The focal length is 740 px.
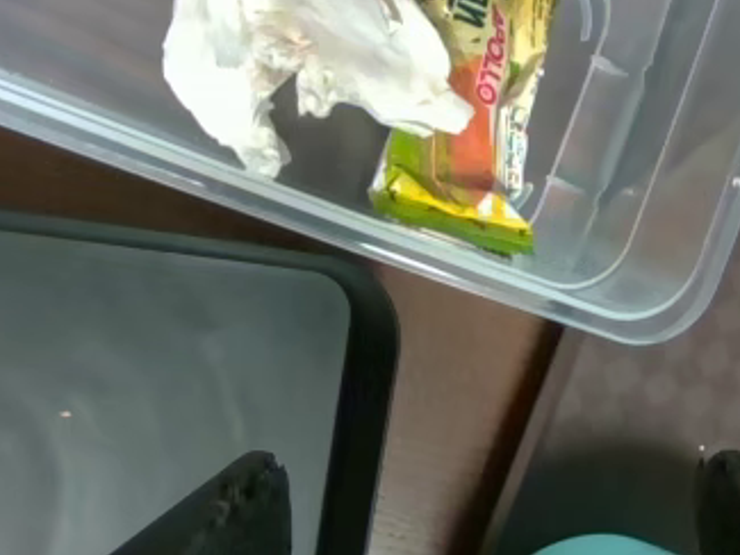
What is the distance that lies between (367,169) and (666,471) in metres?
0.162

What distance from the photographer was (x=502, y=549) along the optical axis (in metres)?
0.269

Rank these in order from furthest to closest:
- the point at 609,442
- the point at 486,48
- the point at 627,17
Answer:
the point at 609,442
the point at 627,17
the point at 486,48

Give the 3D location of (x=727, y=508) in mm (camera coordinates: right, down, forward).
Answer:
(42, 27, 83)

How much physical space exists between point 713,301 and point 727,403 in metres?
0.041

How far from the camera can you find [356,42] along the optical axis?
0.196m

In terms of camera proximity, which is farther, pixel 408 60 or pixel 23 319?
pixel 23 319

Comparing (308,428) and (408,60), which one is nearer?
(408,60)

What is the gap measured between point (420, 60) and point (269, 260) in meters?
0.085

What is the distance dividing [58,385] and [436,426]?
121 millimetres

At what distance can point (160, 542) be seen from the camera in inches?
2.91

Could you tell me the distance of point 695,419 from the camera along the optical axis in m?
0.274

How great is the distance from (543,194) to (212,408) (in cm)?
13.1

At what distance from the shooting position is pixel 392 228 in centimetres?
23.2

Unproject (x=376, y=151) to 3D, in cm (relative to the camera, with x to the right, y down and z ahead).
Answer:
(0.3, -4.2, 24.4)

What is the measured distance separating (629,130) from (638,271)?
9.7 cm

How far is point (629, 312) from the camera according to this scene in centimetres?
16.0

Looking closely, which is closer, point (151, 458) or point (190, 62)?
point (190, 62)

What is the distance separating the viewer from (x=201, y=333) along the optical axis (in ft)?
0.817

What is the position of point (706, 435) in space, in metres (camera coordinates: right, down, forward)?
(0.131, 0.062, 0.275)

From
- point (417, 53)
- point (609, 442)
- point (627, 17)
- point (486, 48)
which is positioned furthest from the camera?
point (609, 442)

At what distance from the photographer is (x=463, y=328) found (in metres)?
0.261

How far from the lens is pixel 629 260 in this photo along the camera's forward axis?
7.35 inches
